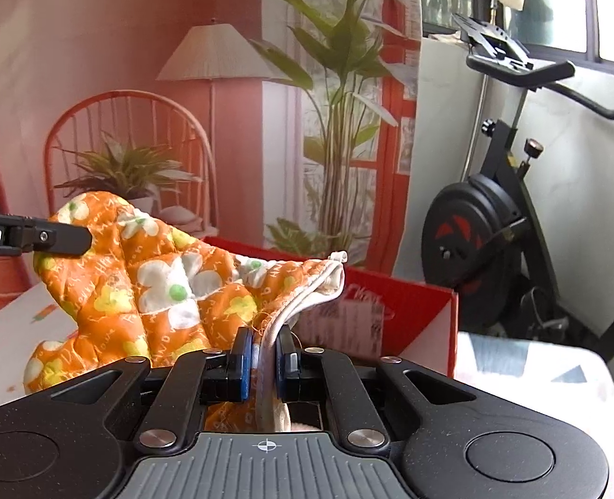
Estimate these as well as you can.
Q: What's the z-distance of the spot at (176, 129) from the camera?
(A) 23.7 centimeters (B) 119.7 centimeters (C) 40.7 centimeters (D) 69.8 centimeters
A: D
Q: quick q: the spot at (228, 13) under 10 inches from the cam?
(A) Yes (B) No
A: B
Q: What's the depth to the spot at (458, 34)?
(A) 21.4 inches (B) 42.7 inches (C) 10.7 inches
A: B
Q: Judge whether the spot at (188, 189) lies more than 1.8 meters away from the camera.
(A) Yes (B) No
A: B
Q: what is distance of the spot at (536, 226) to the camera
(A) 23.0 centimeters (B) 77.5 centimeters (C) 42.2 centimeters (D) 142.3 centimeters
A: B
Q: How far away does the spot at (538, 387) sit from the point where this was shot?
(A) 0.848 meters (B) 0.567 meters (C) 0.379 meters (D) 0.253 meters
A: C
